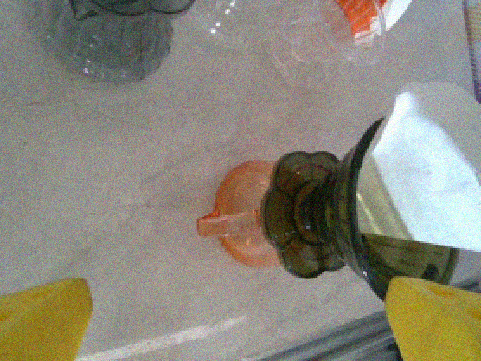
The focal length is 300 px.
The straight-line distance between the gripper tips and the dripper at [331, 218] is 9 cm.
